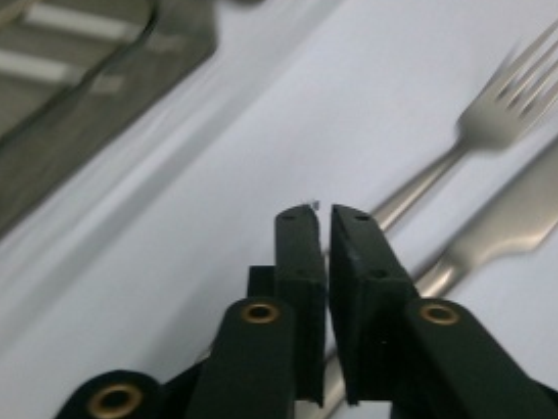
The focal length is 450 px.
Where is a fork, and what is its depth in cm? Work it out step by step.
Position in the image: (512, 103)
Edges: (466, 110), (505, 146)
Size in pixels = √((505 - 466)² + (146 - 110)²) = 53 px
Real size ≈ 2.1 cm
Depth = focal length × real size / size in pixels = 450 × 2.1 / 53 = 17.8 cm
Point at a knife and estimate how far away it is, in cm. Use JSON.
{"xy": [512, 225], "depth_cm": 15.8}
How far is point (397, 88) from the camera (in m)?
0.188
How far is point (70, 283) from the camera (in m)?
0.147
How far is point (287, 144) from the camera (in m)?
0.174
